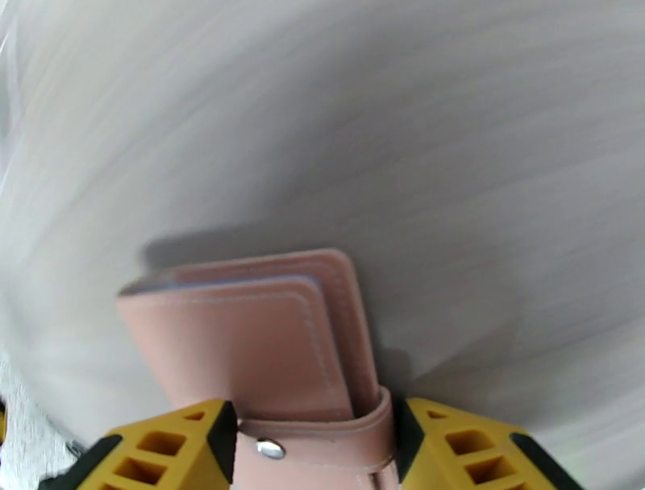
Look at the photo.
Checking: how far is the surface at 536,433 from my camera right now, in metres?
0.078
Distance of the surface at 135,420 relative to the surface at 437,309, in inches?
8.0
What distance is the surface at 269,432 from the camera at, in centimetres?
8.6
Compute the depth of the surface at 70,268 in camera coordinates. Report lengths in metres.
0.131
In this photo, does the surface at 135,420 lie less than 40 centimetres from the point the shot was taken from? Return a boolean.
True
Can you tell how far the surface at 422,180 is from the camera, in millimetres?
65
